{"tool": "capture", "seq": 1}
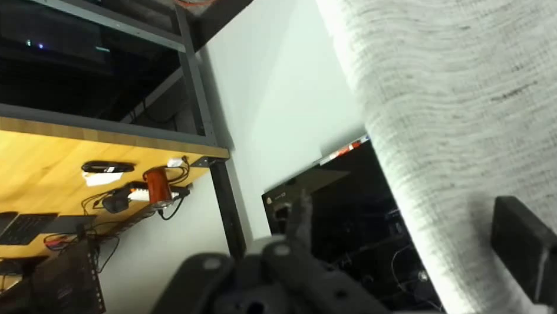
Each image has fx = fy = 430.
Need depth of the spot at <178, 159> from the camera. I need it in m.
Approx. 1.7 m

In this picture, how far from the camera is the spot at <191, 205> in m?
Approx. 2.0 m

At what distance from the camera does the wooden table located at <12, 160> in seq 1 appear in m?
Approx. 1.4 m

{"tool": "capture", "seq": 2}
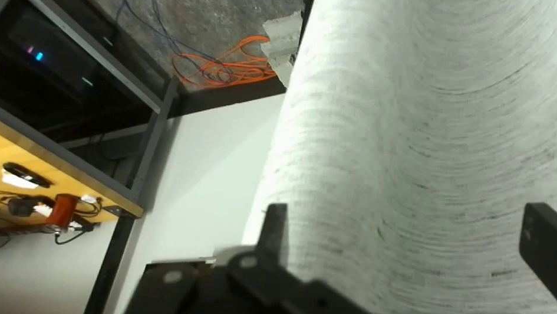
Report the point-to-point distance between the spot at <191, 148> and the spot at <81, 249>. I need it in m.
Approx. 0.7 m

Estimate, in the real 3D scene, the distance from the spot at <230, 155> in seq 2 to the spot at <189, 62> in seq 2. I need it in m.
Approx. 0.6 m

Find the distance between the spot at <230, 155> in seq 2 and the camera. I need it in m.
Approx. 2.0 m

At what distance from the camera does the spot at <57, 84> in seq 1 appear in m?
Approx. 1.7 m

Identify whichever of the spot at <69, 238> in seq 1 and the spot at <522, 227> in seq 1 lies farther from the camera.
The spot at <69, 238> in seq 1

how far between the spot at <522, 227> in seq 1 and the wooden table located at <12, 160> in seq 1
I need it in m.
Approx. 1.6 m

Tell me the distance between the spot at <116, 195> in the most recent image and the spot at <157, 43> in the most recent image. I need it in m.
Approx. 0.8 m

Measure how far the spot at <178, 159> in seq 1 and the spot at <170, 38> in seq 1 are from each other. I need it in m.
Approx. 0.6 m

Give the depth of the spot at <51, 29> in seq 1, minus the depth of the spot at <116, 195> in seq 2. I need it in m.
-0.3 m

